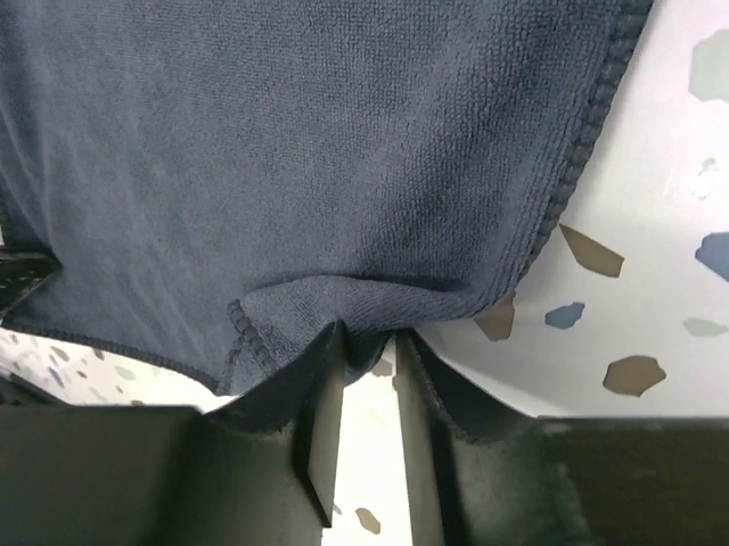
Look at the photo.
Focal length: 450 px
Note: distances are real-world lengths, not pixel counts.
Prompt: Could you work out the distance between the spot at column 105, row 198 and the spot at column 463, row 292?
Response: I'd say 16.6 centimetres.

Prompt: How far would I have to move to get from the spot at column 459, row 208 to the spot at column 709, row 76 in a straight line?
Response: I get 5.8 centimetres.

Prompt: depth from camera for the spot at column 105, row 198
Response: It's roughly 19.8 centimetres from the lens.

